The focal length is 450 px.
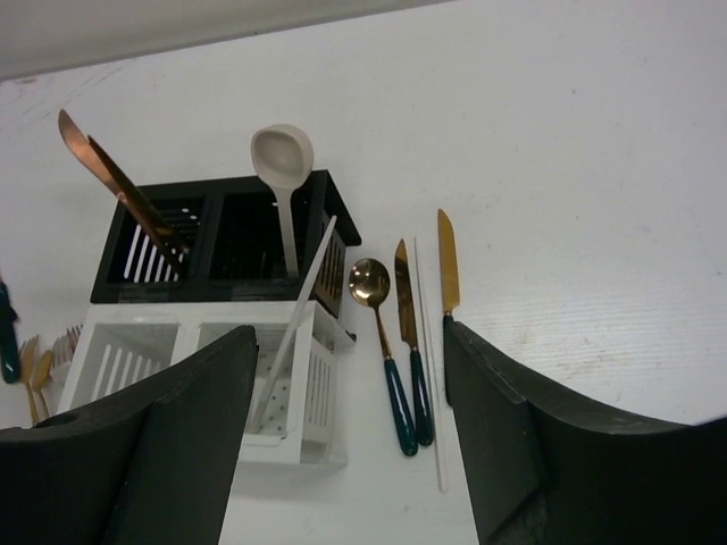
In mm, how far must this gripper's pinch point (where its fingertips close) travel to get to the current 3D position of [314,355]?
200

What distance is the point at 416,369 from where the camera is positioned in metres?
0.400

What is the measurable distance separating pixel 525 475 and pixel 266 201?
324mm

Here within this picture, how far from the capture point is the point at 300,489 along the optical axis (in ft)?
1.271

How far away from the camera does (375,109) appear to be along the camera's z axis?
52.6 cm

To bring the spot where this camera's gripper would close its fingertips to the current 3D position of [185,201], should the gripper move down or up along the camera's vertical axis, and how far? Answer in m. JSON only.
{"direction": "up", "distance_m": 0.081}

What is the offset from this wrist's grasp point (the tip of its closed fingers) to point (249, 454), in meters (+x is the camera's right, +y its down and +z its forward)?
(-0.067, 0.092, 0.128)

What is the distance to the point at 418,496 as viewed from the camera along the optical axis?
367mm

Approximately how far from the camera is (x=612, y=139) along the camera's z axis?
0.449m

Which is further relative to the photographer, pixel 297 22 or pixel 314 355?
pixel 297 22

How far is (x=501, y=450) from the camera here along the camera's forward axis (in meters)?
0.086

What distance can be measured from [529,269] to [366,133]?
0.240 metres

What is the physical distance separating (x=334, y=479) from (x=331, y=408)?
2.46 inches

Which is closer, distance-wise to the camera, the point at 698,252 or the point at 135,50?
the point at 698,252

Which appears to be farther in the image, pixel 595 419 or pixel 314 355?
pixel 314 355

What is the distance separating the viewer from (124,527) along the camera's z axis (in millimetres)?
70

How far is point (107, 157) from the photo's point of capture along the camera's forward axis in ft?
1.166

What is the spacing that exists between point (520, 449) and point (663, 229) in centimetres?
41.9

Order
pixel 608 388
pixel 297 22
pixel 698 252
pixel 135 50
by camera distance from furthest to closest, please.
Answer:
1. pixel 135 50
2. pixel 297 22
3. pixel 698 252
4. pixel 608 388

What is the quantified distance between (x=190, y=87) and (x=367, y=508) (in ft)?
1.840

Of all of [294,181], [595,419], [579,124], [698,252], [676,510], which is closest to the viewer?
[676,510]

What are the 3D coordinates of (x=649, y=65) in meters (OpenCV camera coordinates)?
(0.302, -0.224, 0.473)

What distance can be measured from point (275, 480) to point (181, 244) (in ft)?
0.739

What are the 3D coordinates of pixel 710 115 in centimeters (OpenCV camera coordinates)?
(34.0, -15.8, 43.8)

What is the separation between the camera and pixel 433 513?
1.182ft

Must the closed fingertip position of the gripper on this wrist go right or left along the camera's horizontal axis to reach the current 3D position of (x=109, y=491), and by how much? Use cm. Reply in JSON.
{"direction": "left", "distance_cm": 3.2}

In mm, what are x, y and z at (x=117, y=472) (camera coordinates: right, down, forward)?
(-37, 30, 67)
